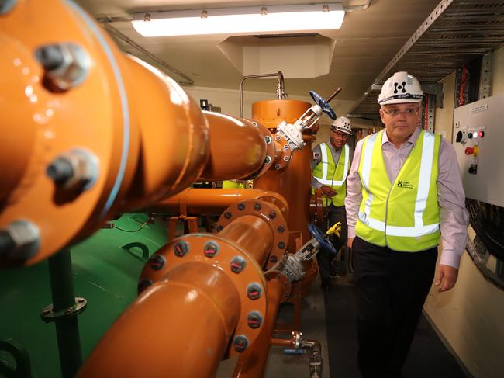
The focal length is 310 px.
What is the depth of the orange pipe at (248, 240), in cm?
99.8
